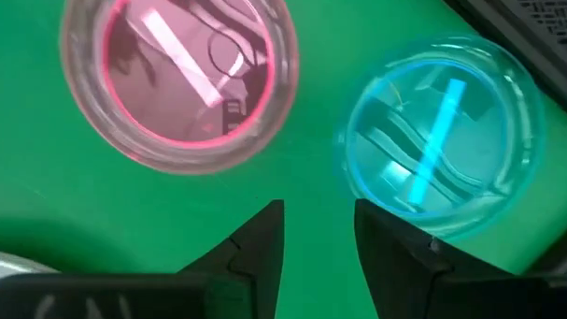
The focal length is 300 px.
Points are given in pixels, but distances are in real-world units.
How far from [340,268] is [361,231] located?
0.184 m

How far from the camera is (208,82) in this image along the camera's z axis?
222 mm

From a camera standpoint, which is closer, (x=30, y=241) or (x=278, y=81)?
(x=278, y=81)

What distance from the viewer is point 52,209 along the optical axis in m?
0.245

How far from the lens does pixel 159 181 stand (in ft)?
0.798

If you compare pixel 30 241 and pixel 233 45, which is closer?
pixel 233 45

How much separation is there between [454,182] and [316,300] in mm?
157

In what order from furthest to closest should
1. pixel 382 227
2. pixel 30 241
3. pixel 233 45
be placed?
pixel 30 241 → pixel 233 45 → pixel 382 227

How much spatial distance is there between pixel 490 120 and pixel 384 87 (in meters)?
0.091

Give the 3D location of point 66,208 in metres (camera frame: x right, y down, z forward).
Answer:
(-0.175, 0.039, 0.246)

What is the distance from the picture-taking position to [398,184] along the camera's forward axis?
24.7 cm

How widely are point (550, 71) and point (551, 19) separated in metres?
0.048

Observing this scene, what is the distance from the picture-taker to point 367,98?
232mm

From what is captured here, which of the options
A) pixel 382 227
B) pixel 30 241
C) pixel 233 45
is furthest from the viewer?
pixel 30 241

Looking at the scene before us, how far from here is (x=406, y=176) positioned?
0.246 m

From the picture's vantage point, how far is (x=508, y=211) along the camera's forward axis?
254 millimetres

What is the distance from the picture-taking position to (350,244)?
259 millimetres

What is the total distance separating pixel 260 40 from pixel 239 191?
116mm

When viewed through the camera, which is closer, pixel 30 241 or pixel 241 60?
pixel 241 60

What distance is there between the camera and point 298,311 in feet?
0.896

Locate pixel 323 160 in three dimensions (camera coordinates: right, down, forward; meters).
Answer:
(0.032, 0.001, 0.242)

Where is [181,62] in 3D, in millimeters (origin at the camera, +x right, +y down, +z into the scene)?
(-73, -70, 220)

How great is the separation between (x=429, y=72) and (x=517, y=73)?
68mm
